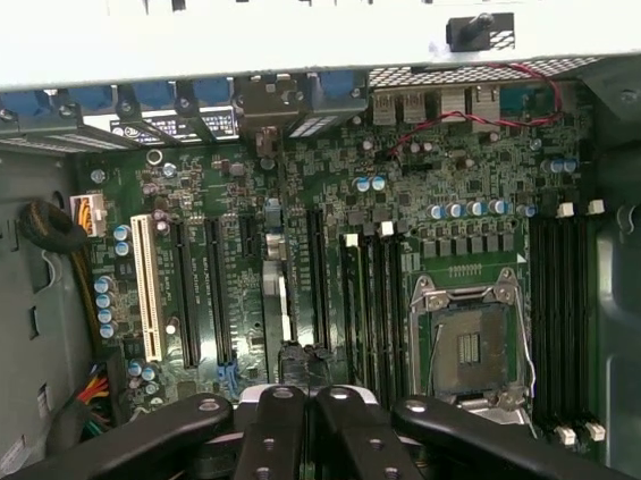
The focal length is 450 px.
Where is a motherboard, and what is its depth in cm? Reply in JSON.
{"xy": [336, 258], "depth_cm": 27.5}
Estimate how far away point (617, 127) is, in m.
0.265
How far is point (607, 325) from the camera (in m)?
0.290
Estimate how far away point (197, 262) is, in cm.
27.1
